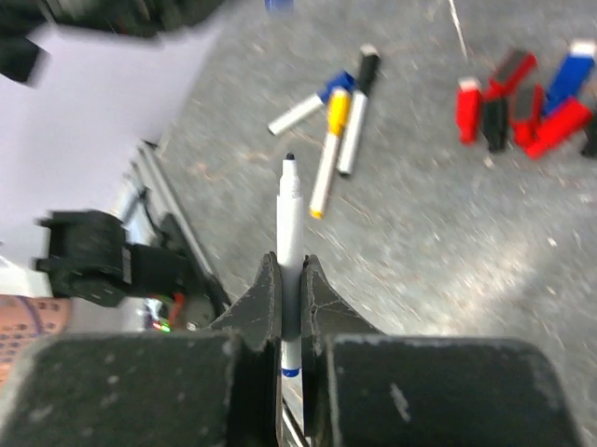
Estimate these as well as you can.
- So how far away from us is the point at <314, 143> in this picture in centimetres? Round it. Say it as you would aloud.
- Thirty-four centimetres
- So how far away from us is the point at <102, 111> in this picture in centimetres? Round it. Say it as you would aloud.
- Fifty-seven centimetres
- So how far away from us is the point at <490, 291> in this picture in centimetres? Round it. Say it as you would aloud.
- Twenty-one centimetres
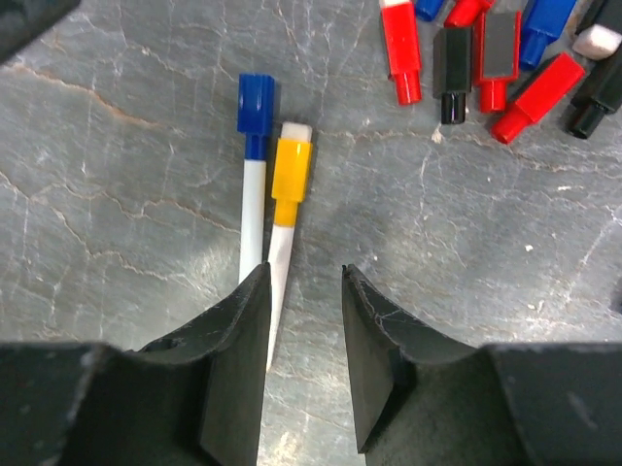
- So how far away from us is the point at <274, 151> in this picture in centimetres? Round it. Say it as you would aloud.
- Sixteen centimetres
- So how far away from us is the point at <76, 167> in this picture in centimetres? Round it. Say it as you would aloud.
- Seventeen centimetres
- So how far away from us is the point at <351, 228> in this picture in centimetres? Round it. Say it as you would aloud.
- Sixteen centimetres
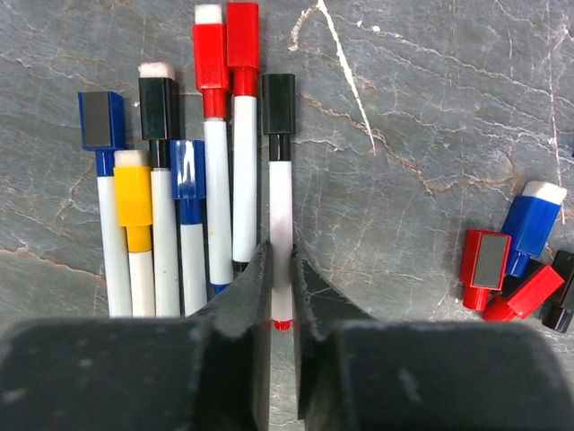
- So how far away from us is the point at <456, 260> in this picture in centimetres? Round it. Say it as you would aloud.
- Fifteen centimetres
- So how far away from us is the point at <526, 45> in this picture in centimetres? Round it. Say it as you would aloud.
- Fourteen centimetres
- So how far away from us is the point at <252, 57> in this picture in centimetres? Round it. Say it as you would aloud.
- Thirteen centimetres
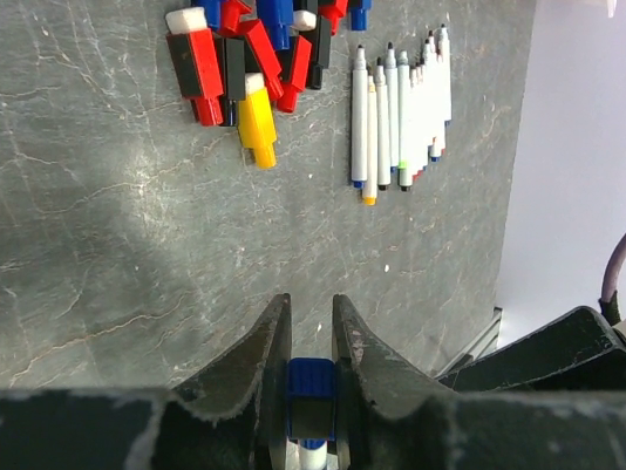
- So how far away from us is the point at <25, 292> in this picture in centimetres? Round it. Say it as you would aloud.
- Fourteen centimetres
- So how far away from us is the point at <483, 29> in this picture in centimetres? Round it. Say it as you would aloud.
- Forty-nine centimetres
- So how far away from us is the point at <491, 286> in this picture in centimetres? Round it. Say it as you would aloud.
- Seventy-three centimetres
